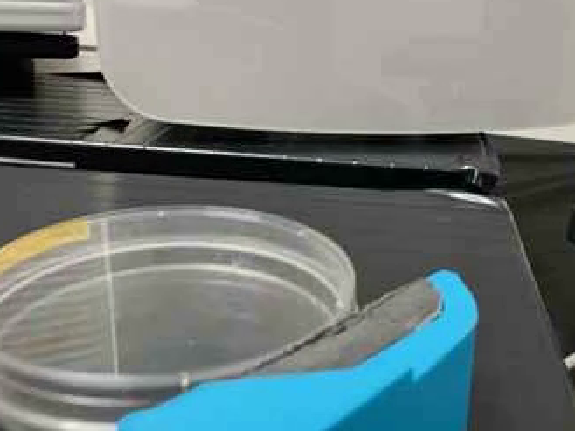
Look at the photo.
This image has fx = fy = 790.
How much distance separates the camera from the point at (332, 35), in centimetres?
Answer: 36.5cm, roughly.
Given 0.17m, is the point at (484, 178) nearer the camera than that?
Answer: No.
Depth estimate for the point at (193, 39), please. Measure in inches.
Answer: That's 14.3in.
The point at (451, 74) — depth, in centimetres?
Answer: Approximately 37.3cm.
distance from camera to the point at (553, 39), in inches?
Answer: Depth: 14.4in.
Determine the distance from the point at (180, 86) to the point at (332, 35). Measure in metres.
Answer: Just about 0.074m.
